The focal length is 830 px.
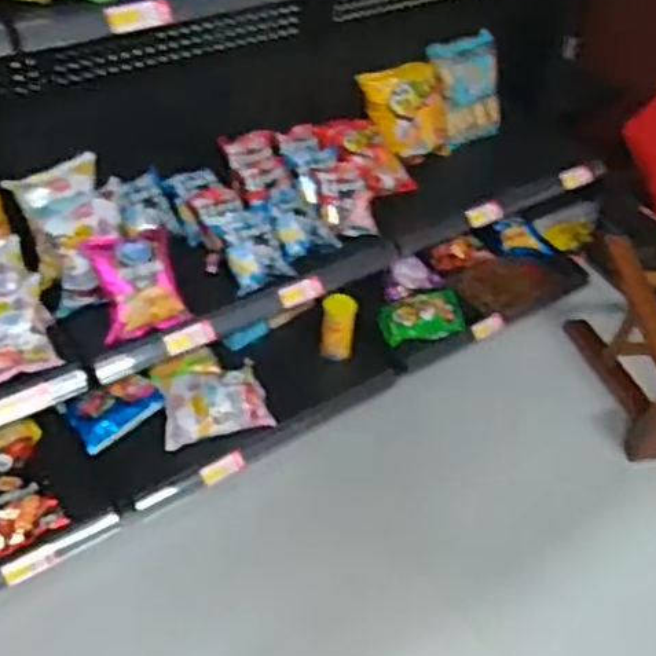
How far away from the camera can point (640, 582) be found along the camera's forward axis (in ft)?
6.22

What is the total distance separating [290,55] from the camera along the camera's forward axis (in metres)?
1.75

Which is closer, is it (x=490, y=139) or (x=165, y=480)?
(x=165, y=480)

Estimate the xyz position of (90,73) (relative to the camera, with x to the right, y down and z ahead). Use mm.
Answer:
(-440, -471, 1515)

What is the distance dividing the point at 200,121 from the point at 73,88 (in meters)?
0.29

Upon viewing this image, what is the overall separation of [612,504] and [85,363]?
119.9 cm

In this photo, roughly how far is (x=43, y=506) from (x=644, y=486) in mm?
1284

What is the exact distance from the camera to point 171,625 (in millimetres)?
1712

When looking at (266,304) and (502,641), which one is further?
(502,641)

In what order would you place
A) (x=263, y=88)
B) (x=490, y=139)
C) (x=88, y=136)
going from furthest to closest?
(x=490, y=139) → (x=263, y=88) → (x=88, y=136)

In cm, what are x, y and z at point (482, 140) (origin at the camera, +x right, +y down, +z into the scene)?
(39.2, -47.6, 207.0)

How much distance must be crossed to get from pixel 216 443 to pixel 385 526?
0.43 meters

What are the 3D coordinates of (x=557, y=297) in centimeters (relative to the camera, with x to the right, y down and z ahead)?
(59.9, -8.0, 215.0)

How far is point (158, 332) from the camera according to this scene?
1.54 metres

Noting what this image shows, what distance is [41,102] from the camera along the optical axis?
1.50m

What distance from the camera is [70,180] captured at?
5.200 feet

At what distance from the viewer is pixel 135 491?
169.6cm

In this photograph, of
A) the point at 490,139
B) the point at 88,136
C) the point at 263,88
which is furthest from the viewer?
the point at 490,139

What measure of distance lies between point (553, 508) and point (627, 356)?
0.39m

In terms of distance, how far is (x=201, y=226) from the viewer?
1.68 m

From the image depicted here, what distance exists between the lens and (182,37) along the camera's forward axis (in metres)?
1.55

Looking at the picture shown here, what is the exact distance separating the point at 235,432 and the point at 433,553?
0.54 metres

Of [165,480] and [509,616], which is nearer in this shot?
[165,480]
